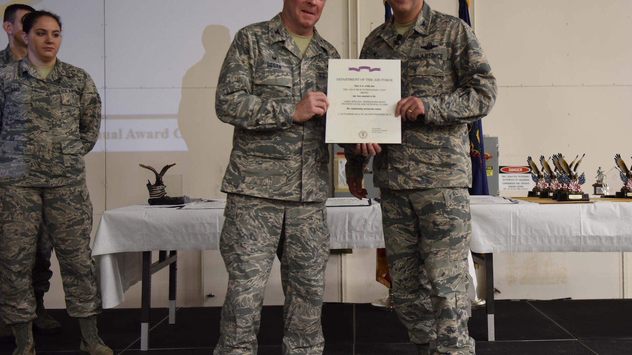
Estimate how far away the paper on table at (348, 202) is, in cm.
309.6
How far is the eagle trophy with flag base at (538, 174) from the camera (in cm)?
329.9
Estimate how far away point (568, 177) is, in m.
3.02
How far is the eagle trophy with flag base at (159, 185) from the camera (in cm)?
303.9
